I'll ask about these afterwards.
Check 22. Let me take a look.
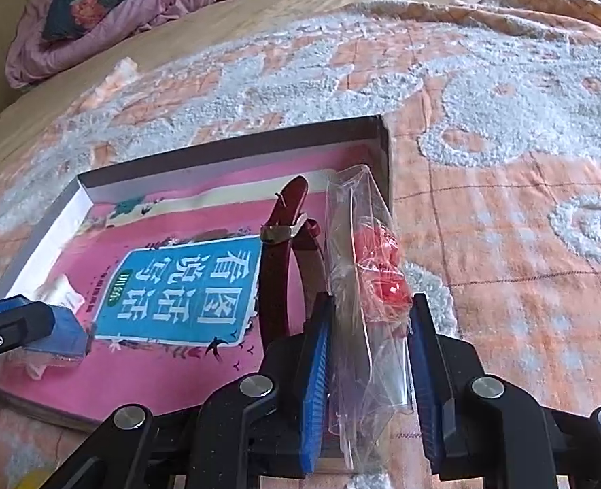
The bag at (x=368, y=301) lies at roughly 4 inches from the camera.
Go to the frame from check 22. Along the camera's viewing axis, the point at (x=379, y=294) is 4 inches out.
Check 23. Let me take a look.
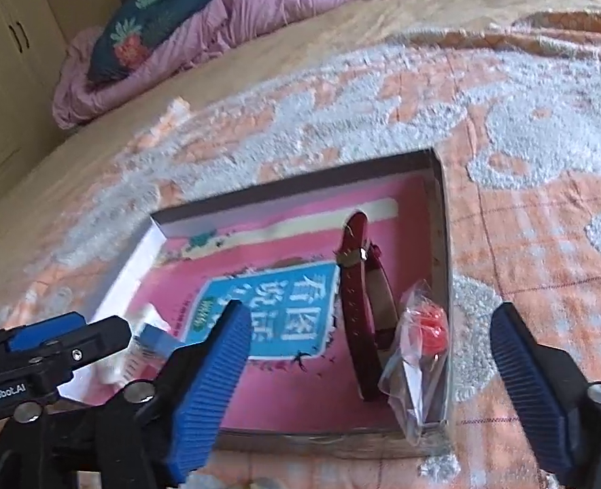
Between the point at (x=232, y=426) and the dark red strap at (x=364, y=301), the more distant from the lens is the point at (x=232, y=426).
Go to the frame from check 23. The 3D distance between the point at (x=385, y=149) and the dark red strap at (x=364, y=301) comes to 10 inches.
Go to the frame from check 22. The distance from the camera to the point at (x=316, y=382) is 3 inches.
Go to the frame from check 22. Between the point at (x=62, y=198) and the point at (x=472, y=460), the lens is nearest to the point at (x=472, y=460).
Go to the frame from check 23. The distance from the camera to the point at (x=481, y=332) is 8 inches.
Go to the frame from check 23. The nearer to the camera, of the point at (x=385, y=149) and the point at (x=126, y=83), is the point at (x=385, y=149).
